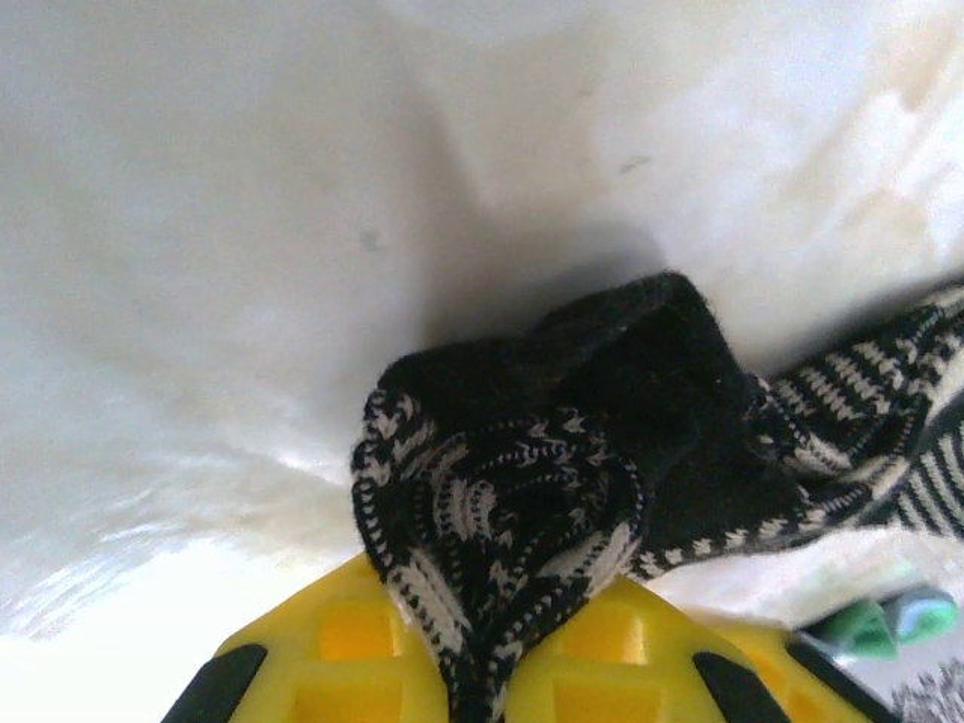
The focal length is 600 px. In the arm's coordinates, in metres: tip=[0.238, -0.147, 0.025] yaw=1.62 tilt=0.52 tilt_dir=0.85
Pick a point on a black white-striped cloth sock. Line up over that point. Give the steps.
Black white-striped cloth sock: pixel (533, 467)
Where the gripper would land: (445, 507)
Error right in the picture ≈ 0.008 m
Error up in the picture ≈ 0.026 m
Picture right, in the arm's axes = (cos(yaw), sin(yaw)) = (cos(1.62), sin(1.62)) = (-0.049, 0.999)
Picture up, in the arm's axes = (-sin(yaw), cos(yaw)) = (-0.999, -0.049)
Move = error right × picture right + error up × picture up = 0.008 × (-0.049, 0.999) + 0.026 × (-0.999, -0.049) = (-0.026, 0.007) m
New position = tip + move = (0.238, -0.147) + (-0.026, 0.007) = (0.212, -0.140) m
Distance to move = √((-0.026)² + 0.007²) = 0.027 m
Lined up already (within 0.02 m)? 0.027 ≥ 0.02, so no
